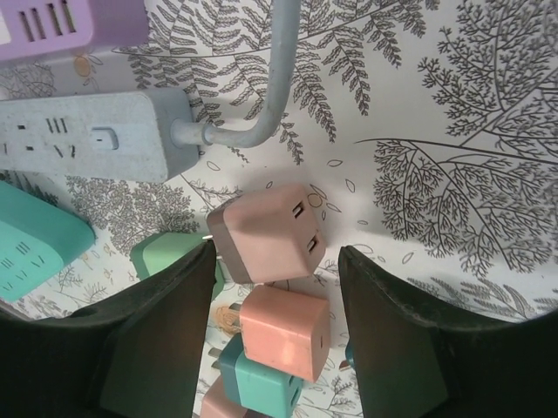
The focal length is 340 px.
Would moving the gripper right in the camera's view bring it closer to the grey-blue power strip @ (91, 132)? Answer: no
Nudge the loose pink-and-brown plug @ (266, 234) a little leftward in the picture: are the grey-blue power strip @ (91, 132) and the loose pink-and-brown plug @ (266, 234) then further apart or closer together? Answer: closer together
